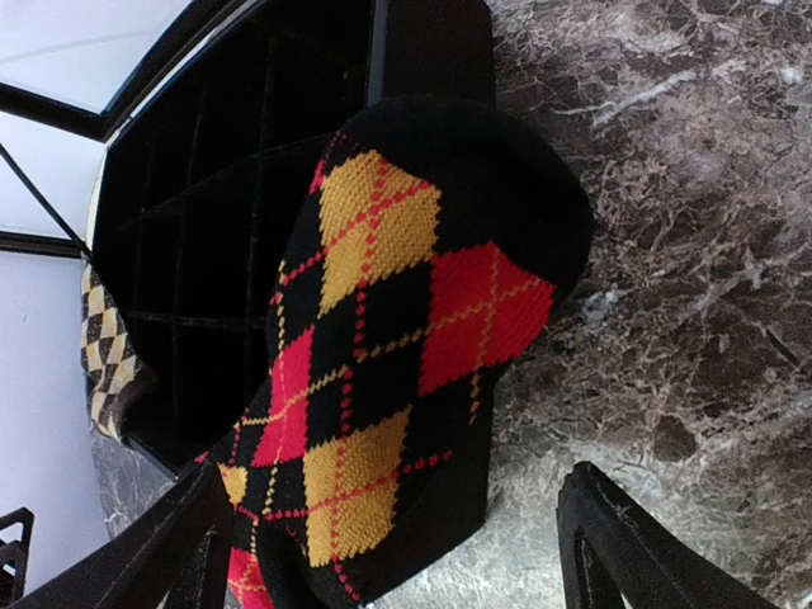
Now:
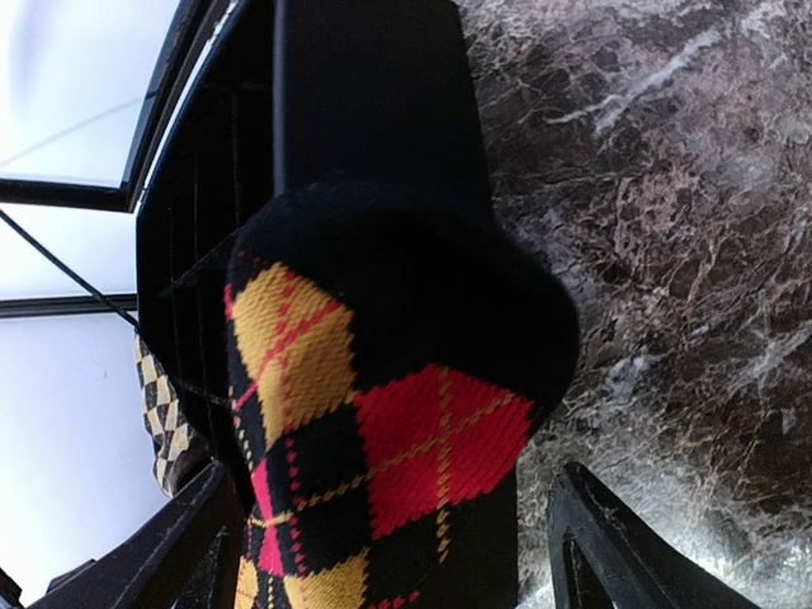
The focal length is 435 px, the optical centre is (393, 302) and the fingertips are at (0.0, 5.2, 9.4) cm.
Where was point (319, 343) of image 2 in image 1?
[411, 210]
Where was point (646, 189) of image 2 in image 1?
[626, 170]
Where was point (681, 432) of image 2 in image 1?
[641, 350]
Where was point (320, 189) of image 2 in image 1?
[435, 98]
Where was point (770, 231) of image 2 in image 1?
[714, 209]
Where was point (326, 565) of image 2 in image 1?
[373, 420]
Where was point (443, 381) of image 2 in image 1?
[495, 258]
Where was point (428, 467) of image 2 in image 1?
[474, 328]
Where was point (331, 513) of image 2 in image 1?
[388, 366]
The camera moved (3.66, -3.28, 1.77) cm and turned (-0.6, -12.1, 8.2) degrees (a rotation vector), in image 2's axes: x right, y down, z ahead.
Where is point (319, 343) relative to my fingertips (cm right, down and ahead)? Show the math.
Same point in image 1: (411, 210)
Lens distortion: small
Corrected for the turn = (411, 210) rotated by (0.6, 12.1, -8.2) degrees = (491, 194)
Parallax in x = 491 - 319 = 172 px
Pixels from centre = 491 - 393 = 98 px
Depth = (focal length · move right - pixels from centre · move ahead) / parallax = (435 · 3.66 - 98 · 1.77) / 172 = (1592.1 - 173.46) / 172 = 1418.64 / 172 = 8.2 cm
Right of the camera = (x - centre x) · depth / focal length = (319 - 393) · 8.2 / 435 = -1.4 cm
Down from the camera = (y - centre y) · depth / focal length = (343 - 302) · 8.2 / 435 = 0.8 cm
From the fingertips = (right, down, depth) - fingertips = (-1.4, 0.8, 8.2) - (0.0, 5.2, 9.4) = (-1.4, -4.4, -1.2) cm
Between the fingers? no
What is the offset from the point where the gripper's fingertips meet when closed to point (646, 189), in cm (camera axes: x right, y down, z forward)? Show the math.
Same point in image 1: (626, 170)
Lens distortion: too large to triangulate
Depth ≈ 10.0 cm
Right of the camera ≈ 6.7 cm
Down from the camera ≈ -3.0 cm
From the fingertips = (right, down, depth) - fingertips = (6.7, -3.0, 10.0) - (0.0, 5.2, 9.4) = (6.7, -8.2, 0.6) cm
Between the fingers? no
